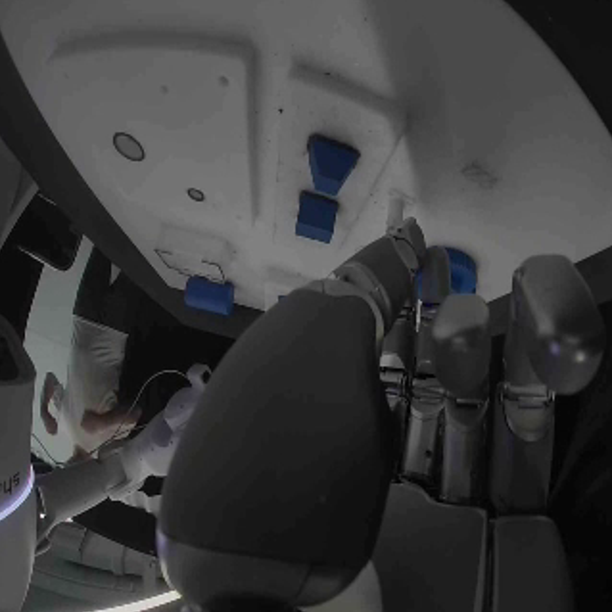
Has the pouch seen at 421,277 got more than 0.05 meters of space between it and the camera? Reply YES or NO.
The camera can't see the pouch from here.
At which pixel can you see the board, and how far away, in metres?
269,75, 0.097 meters
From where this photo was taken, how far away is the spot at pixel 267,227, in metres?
Roughly 0.203 meters.
